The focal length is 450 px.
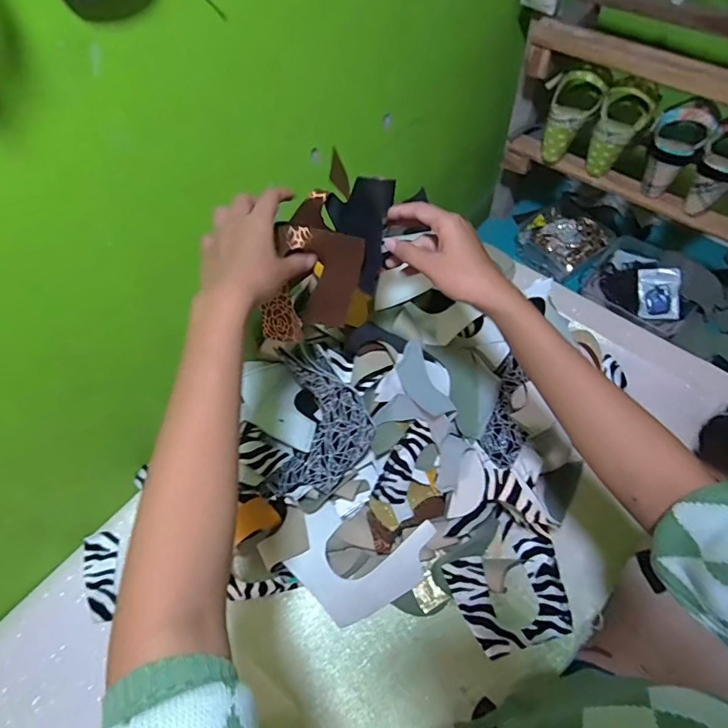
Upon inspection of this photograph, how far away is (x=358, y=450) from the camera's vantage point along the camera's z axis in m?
0.59

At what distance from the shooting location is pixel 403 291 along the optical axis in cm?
66.2

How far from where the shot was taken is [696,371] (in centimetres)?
73.5

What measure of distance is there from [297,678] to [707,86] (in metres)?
0.96

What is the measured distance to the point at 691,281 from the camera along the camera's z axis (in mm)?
910

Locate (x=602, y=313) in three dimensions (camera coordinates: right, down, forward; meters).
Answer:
(0.422, -0.089, 0.803)

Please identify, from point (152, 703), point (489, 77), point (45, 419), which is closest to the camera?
point (152, 703)

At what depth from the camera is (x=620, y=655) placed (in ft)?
3.85

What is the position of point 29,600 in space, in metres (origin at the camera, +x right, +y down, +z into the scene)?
(-0.484, 0.342, 0.657)

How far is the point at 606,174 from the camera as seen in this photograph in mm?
814

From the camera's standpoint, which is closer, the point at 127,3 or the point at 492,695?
the point at 127,3

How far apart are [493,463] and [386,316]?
25.8 cm

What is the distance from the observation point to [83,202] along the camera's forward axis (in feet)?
1.33

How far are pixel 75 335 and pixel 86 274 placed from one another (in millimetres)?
68

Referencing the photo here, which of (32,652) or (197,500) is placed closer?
(197,500)

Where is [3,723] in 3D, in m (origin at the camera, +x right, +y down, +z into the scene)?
(-0.453, 0.452, 0.571)

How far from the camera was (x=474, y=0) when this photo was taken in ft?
2.25

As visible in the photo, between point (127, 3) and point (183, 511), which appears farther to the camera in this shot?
point (127, 3)

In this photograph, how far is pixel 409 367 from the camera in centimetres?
59.5

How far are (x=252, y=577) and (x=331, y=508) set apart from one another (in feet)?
0.54

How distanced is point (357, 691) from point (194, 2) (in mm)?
745

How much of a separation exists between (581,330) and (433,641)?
1.763 ft

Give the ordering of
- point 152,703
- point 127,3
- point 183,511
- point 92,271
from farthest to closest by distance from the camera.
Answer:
point 92,271 → point 127,3 → point 183,511 → point 152,703
